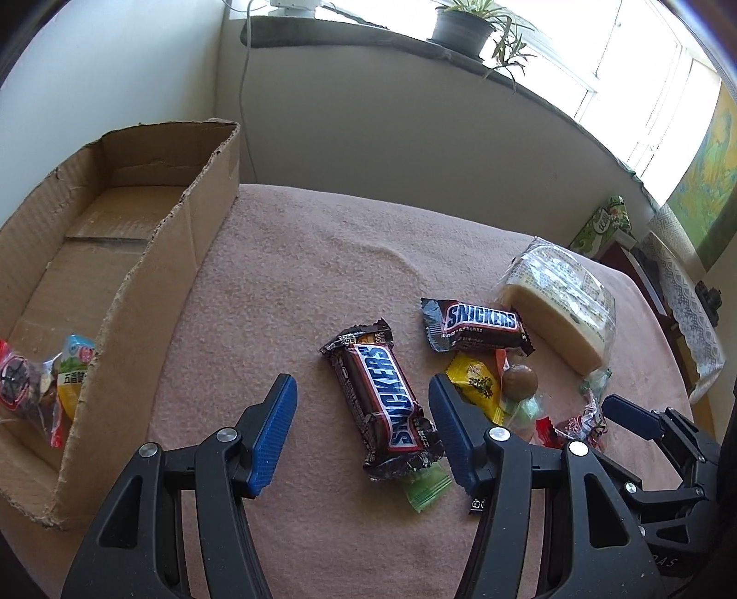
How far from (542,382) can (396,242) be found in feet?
0.496

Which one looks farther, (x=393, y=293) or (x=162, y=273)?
(x=393, y=293)

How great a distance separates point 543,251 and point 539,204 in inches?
26.07

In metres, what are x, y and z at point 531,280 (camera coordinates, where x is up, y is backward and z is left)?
(0.019, -0.179, -0.121)

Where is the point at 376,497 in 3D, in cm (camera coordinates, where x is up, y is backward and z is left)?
(-8.5, -10.4, -0.6)

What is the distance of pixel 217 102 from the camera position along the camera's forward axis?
431 millimetres

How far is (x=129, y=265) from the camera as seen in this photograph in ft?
0.450

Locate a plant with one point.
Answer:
(465, 27)

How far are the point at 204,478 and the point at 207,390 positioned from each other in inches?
2.76

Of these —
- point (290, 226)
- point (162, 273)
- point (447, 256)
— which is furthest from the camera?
point (447, 256)

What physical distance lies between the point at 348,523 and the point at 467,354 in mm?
117

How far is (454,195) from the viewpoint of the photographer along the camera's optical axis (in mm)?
665

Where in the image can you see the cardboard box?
[137,257]

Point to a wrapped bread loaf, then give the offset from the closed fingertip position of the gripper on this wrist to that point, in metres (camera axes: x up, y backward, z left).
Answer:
(558, 303), offset (0.036, -0.038, -0.140)

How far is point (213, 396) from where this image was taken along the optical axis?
0.376 feet

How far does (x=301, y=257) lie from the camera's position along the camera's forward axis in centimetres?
17.9

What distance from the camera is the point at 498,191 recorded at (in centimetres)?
65.6

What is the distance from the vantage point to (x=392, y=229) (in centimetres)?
22.1

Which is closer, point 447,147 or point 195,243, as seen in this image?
point 195,243

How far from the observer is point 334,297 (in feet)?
0.546

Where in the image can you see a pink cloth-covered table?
(322, 276)
